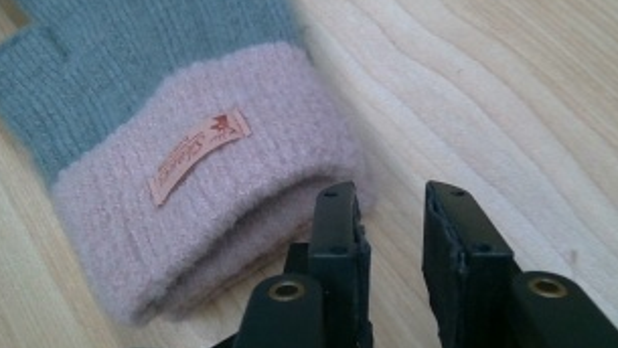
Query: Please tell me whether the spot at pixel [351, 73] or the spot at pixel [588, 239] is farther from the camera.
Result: The spot at pixel [351, 73]
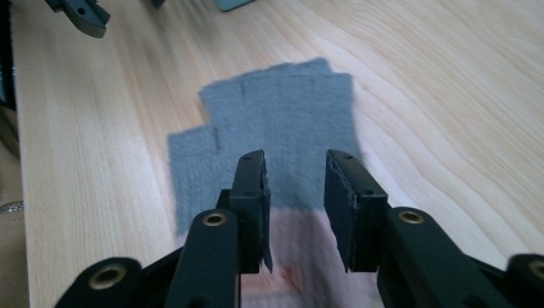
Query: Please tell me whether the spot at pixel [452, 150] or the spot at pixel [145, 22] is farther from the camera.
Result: The spot at pixel [145, 22]
